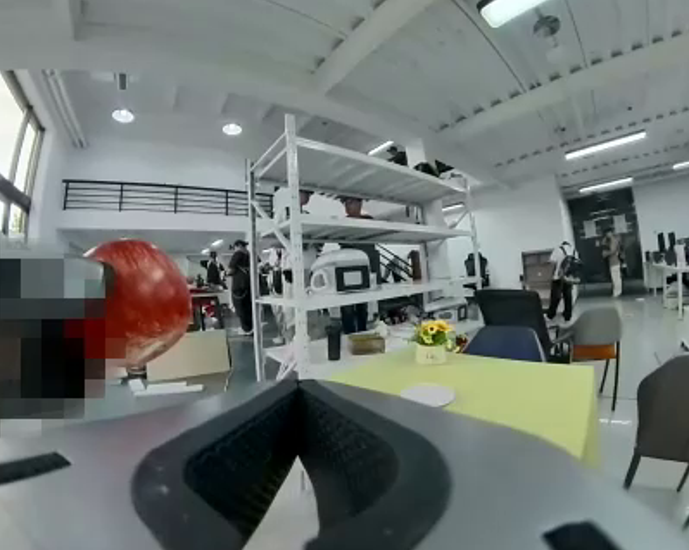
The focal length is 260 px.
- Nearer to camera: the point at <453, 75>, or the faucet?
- I don't see the faucet anywhere in the frame.
- Locate the apple and estimate the distance from the camera (centimeters).
- <133, 299>, 11 cm
